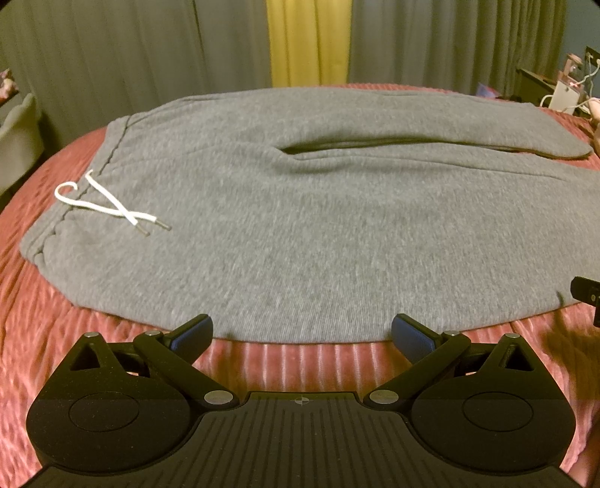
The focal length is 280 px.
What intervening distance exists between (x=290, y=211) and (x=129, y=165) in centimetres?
22.5

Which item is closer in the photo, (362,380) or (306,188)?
(362,380)

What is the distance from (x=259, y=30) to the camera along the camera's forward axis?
35.04 inches

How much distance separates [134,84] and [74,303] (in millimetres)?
1230

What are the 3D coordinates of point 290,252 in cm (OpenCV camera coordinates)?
(-1.0, 0.4, 22.2)

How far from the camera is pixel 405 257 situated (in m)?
0.217

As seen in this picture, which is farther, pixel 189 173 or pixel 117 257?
pixel 189 173

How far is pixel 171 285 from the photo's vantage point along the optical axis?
0.660 feet

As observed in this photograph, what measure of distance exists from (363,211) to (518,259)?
156 millimetres

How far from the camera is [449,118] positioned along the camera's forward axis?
331 mm

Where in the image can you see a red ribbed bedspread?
(45, 300)

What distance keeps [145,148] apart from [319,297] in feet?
1.027

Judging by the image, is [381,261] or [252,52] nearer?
[381,261]

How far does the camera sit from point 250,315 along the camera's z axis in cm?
18.6

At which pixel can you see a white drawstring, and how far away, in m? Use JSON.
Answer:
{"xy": [124, 213], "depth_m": 0.256}

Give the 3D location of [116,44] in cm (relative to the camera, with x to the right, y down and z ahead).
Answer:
(-81.5, -88.6, 79.3)

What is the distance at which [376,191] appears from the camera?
0.269m

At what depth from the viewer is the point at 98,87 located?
3.003 ft

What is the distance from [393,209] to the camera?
24.8cm
